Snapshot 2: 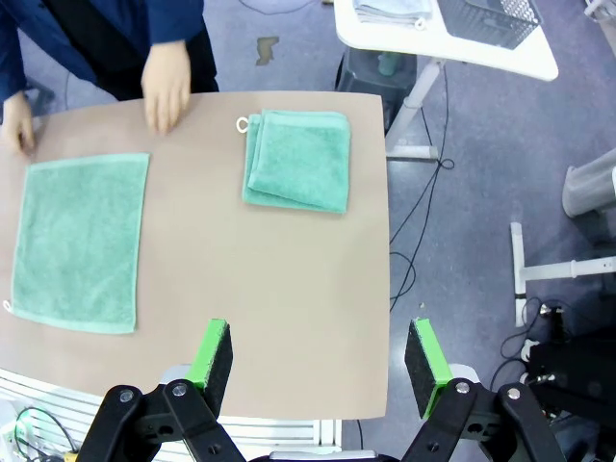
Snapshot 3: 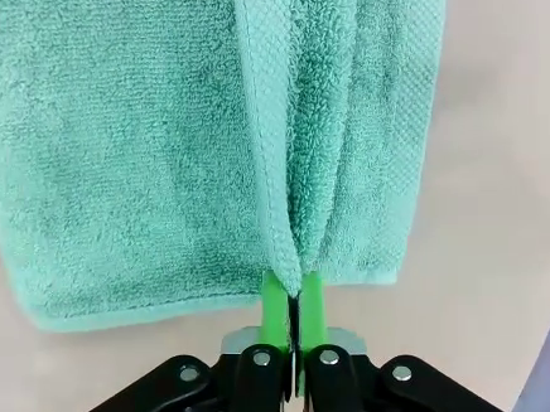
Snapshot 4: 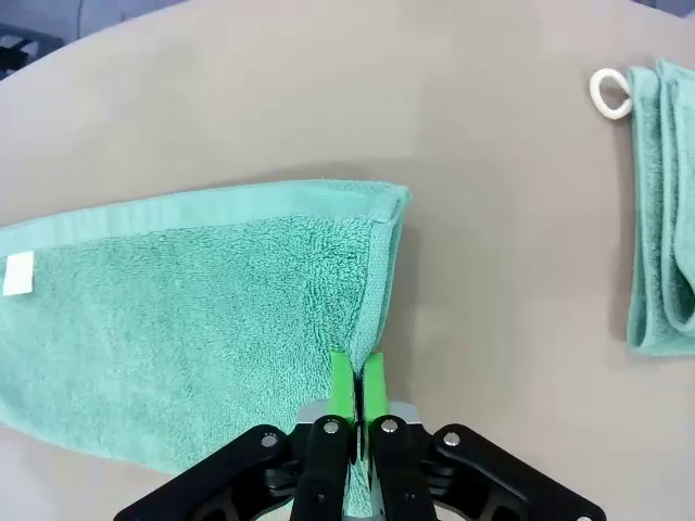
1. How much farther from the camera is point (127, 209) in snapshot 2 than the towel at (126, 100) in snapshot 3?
45.0 cm
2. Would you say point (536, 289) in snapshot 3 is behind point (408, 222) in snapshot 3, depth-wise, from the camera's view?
Yes
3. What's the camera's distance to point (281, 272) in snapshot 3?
Approx. 14.1 cm
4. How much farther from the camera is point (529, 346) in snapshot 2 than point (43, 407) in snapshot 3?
116.7 cm
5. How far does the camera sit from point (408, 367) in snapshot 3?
Approx. 10.0 cm
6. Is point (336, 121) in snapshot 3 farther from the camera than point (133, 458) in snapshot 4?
No
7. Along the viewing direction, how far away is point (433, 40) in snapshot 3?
Approx. 16.0 cm
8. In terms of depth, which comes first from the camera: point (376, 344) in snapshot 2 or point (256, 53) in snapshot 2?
Point (376, 344) in snapshot 2
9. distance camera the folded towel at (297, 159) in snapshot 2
Approx. 58.9 cm
